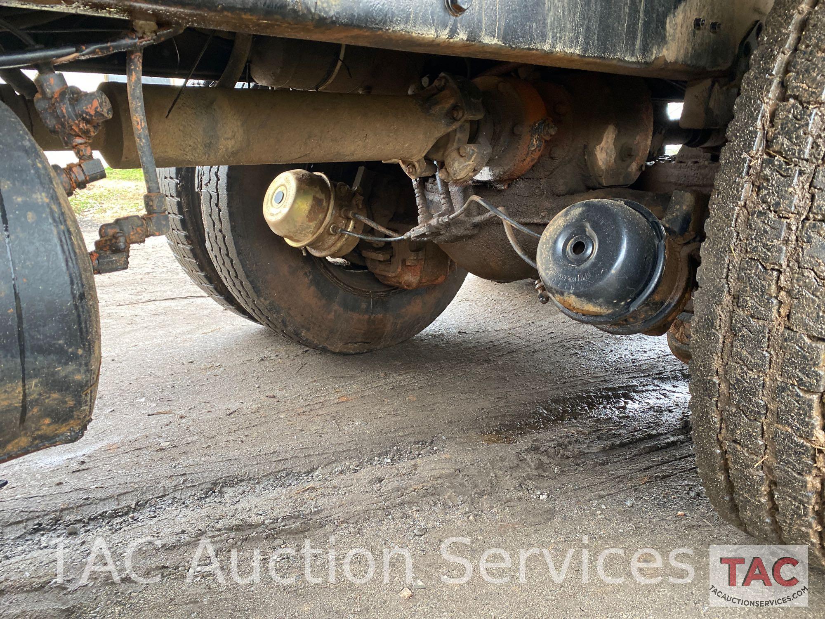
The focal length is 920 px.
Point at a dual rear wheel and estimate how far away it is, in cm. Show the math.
Position in the image: (284, 269)
Edge pixels: (165, 190), (415, 333)
Apparent size = sqrt((415 - 165)^2 + (333 - 190)^2) = 288 px
Real size: about 88.0 cm
Depth = focal length * real size / apparent size = 920 * 88.0 / 288 = 281.1 cm
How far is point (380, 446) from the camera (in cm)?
243.2
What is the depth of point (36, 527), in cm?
206.5
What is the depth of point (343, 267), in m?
2.950
